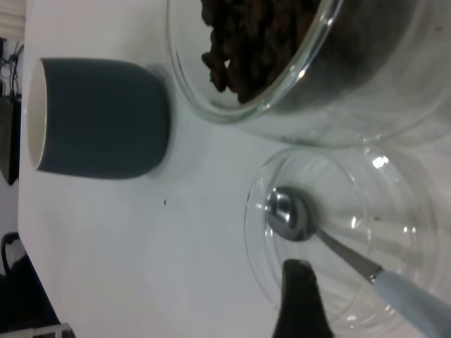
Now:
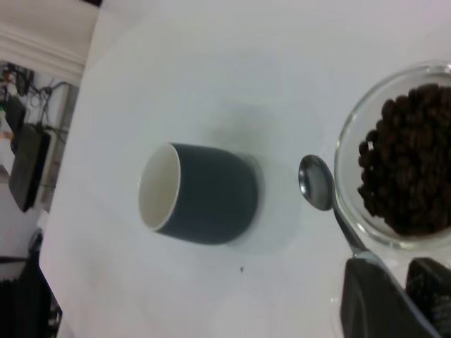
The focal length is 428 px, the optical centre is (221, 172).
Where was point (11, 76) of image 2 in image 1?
out of view
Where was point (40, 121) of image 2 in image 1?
[12, 91]
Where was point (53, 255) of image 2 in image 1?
[25, 223]
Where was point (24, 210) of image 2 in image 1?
[10, 184]
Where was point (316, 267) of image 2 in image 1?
[230, 185]
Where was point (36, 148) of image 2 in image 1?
[10, 119]
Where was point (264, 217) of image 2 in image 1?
[178, 136]
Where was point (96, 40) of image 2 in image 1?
out of view
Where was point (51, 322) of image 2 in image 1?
hidden
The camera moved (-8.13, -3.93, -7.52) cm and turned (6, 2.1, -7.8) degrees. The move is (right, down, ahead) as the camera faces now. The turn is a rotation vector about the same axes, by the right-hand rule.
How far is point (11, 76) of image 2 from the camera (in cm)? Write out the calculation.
In image 1: out of view, so can't triangulate
Depth by eye ≈ 218.4 cm
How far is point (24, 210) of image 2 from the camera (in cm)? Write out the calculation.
In image 1: (10, 184)
Lens distortion: small
With the camera's turn undone = (10, 184) rotated by (-6, -2.1, 7.8) degrees = (-14, 199)
Disparity in x = -14 - 24 = -38 px
Pixels from centre = -14 - 221 = -235 px
Depth = (focal length × move right - pixels from centre × move ahead) / disparity = (428 × (-8.13) - (-235) × (-7.52)) / (-38) = (-3479.64 - 1767.2) / (-38) = -5246.84 / (-38) = 138.1 cm
